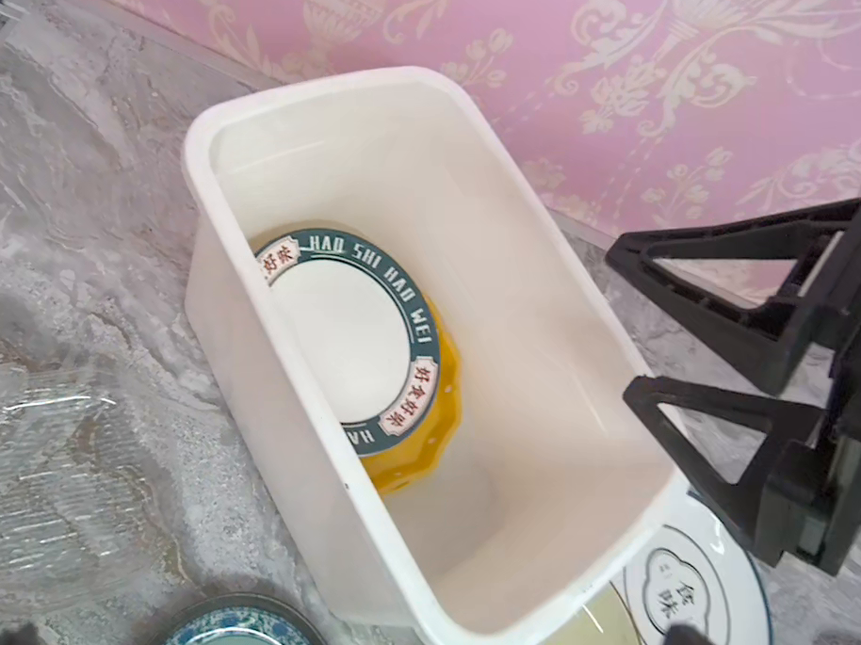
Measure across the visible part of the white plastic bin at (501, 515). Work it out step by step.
Physical size ≈ 33.2 cm
Edges: (286, 86), (557, 627)
Size in pixels = √((557 - 286)² + (627 - 86)²) = 605 px
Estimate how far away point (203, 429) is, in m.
0.481
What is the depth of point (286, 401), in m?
0.371
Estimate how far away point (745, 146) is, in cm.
64.0
